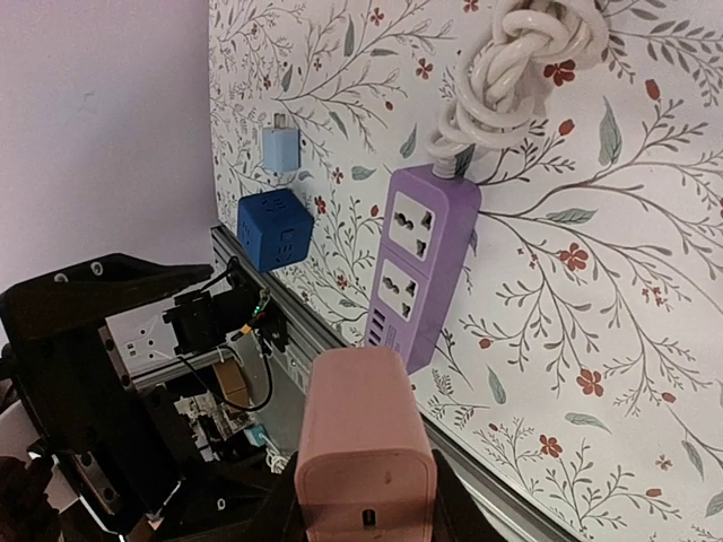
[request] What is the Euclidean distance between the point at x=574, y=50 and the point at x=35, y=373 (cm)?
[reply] About 25.2 cm
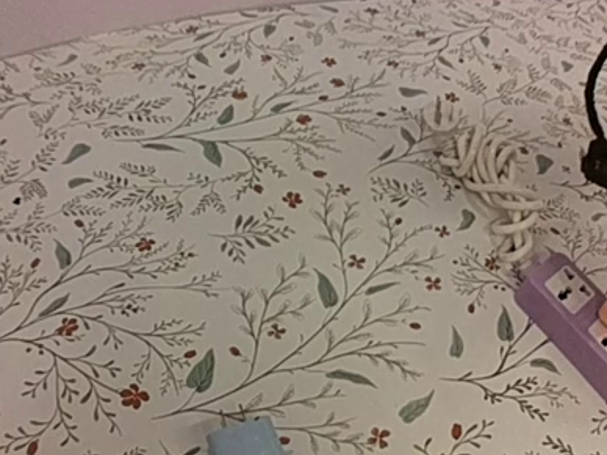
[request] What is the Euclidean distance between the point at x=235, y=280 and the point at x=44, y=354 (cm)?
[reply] About 15.3 cm
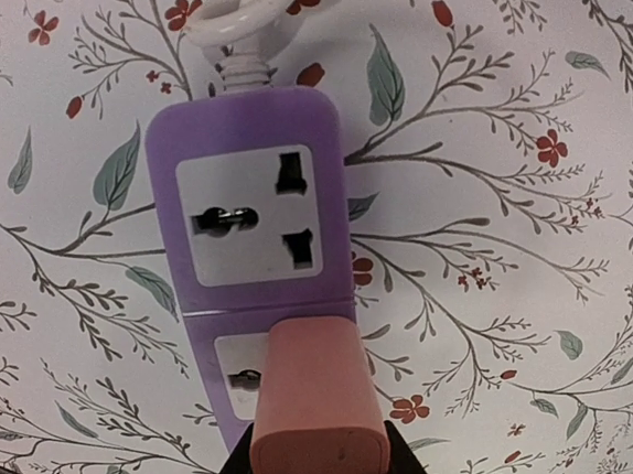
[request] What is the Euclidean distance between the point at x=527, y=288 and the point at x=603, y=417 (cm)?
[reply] About 13.4 cm
